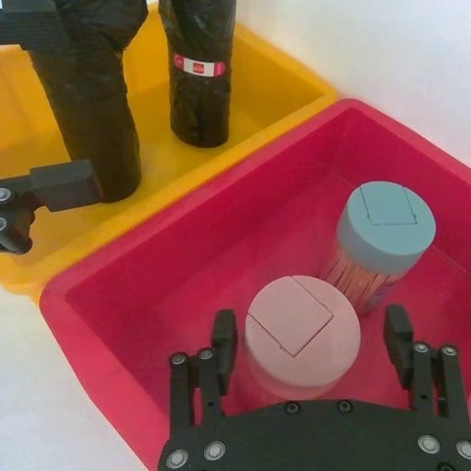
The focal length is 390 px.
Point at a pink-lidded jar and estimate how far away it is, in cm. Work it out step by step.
Location: (303, 329)
Endpoints: (261, 290), (345, 374)
Size in pixels = √((345 - 261)² + (374 - 290)²) = 119 px
Real size ≈ 4.8 cm
Distance from the camera = focal length · real size / size in pixels = 390 · 4.8 / 119 = 15.7 cm
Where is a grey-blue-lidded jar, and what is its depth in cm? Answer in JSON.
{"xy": [384, 230], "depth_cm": 19.6}
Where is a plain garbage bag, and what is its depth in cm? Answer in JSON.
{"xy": [85, 97], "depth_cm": 20.3}
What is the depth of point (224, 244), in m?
0.254
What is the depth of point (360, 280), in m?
0.211
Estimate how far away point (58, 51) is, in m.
0.177
